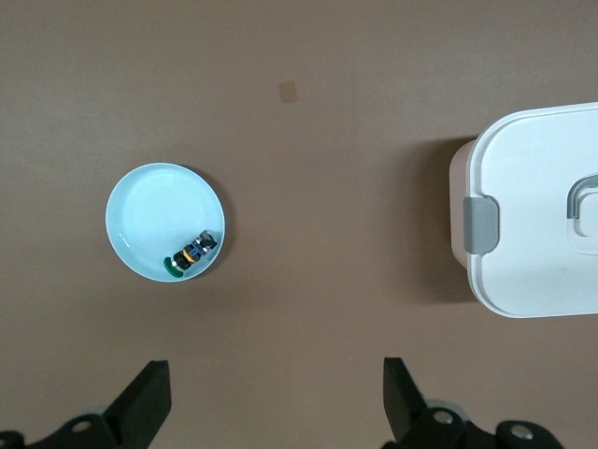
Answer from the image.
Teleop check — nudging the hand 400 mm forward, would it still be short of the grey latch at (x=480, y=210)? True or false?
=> false
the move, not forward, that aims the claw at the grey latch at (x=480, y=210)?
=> Move 207 mm to the right and 61 mm up to align with the grey latch at (x=480, y=210).
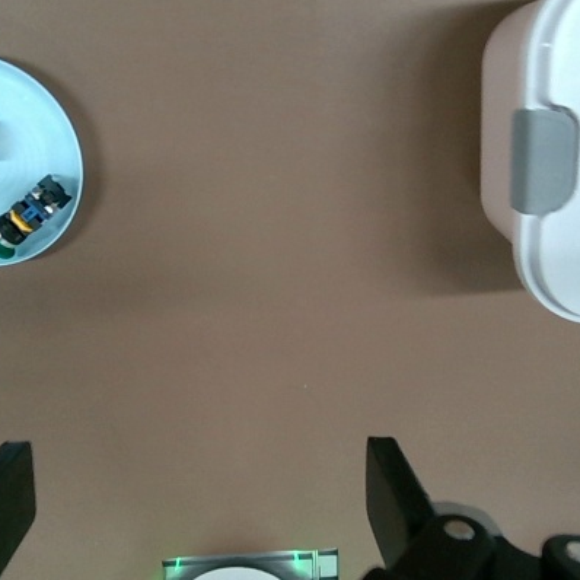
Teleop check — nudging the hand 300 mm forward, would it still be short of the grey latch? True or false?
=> false
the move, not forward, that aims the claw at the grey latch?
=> Move 195 mm to the right and 86 mm up to align with the grey latch.
